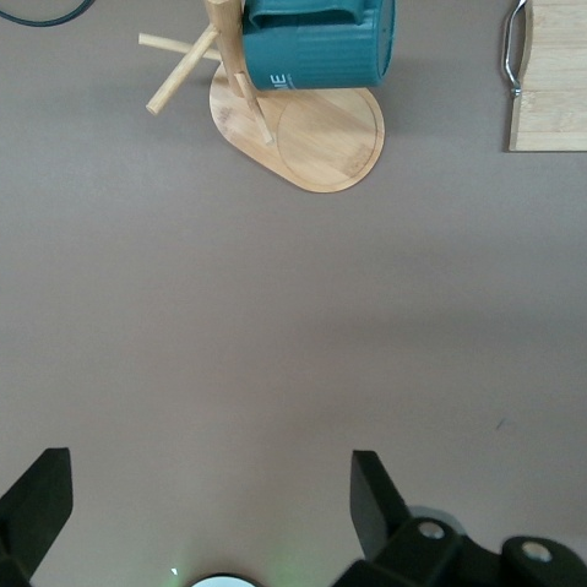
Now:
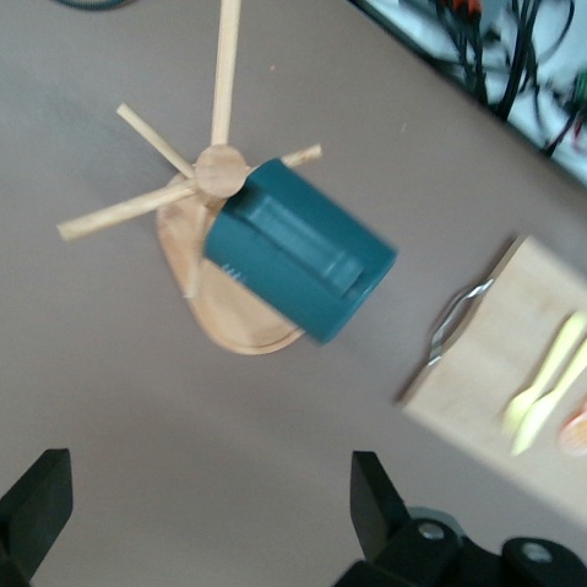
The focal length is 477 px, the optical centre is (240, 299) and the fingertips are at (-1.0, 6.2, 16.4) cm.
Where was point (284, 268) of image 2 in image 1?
[308, 37]
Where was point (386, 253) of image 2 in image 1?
out of view
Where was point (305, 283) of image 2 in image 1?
[330, 35]
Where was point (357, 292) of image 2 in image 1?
[371, 8]
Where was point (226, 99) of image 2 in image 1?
out of view
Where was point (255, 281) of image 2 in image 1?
[298, 73]
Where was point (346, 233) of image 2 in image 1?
out of view
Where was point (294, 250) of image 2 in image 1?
[303, 10]
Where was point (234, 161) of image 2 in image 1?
out of view
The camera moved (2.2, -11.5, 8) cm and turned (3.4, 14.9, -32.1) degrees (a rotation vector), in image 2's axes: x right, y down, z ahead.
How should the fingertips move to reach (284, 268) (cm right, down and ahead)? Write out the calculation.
Same point in image 1: (308, 37)
Lens distortion: small
With the camera's turn undone = (308, 37) rotated by (-3.4, -14.9, 32.1) degrees = (303, 118)
Parallax in y = 118 - 268 = -150 px
Pixels from centre = 118 - 299 = -181 px
Depth = (focal length * move down - pixels from centre * move ahead) / parallax = (477 * (-11.5) - (-181) * 8) / (-150) = (-5485.5 - (-1448)) / (-150) = -4037.5 / (-150) = 26.9 cm
Right of the camera = (x - centre x) * depth / focal length = (284 - 240) * 26.9 / 477 = 2.5 cm
Down from the camera = (y - centre y) * depth / focal length = (268 - 299) * 26.9 / 477 = -1.7 cm
Offset = (right, down, depth) - fingertips = (2.5, -1.7, 26.9) - (-1.0, 6.2, 16.4) = (3.5, -7.9, 10.5) cm
Between the fingers? no
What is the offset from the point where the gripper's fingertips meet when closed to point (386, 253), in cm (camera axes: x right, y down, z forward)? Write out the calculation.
Same point in image 1: out of view, so can't triangulate
Estimated depth: about 26.6 cm
Right of the camera = (x - centre x) * depth / focal length = (386 - 240) * 26.6 / 477 = 8.1 cm
Down from the camera = (y - centre y) * depth / focal length = (253 - 299) * 26.6 / 477 = -2.6 cm
Offset = (right, down, depth) - fingertips = (8.1, -2.6, 26.6) - (-1.0, 6.2, 16.4) = (9.1, -8.8, 10.2) cm
Between the fingers? no
